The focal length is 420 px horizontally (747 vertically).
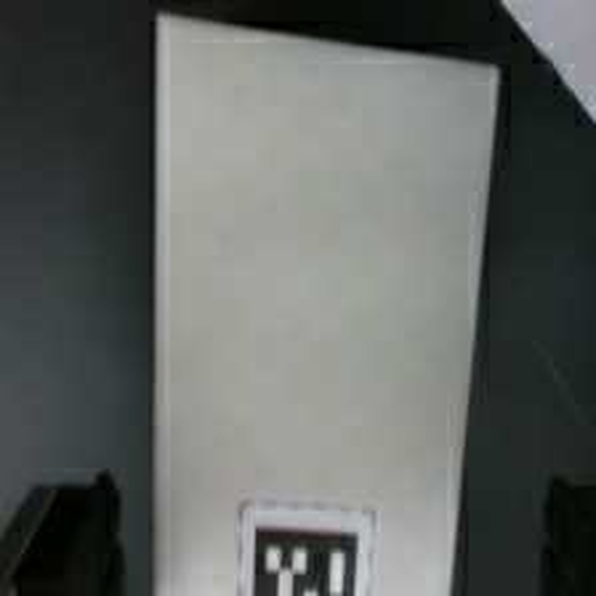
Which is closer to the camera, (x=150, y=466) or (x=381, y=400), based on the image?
(x=381, y=400)

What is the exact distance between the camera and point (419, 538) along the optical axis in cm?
8.3

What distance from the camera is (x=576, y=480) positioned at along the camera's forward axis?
11.8 cm

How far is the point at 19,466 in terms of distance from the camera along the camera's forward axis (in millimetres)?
107

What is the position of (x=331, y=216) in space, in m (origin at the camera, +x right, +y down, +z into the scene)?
(0.005, -0.008, 0.076)

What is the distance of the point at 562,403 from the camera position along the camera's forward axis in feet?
0.378

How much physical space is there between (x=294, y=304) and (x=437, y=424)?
3.1 centimetres

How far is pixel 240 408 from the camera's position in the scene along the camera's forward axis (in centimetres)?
7.8

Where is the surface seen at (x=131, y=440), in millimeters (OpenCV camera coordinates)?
(-44, 21, 109)

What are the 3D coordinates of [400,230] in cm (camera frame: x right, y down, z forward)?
(1.8, -0.6, 7.7)

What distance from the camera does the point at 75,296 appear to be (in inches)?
4.07

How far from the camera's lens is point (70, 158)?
0.100m

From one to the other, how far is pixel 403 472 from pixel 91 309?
7.7 cm

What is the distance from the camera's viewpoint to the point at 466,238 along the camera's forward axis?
3.05 inches

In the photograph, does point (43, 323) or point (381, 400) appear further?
point (43, 323)

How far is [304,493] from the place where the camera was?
81mm

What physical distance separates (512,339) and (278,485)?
7.0cm

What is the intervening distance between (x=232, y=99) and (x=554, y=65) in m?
0.083

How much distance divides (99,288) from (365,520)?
2.78 inches

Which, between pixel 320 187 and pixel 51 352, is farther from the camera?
pixel 51 352

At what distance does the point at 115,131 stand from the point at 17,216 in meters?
0.026
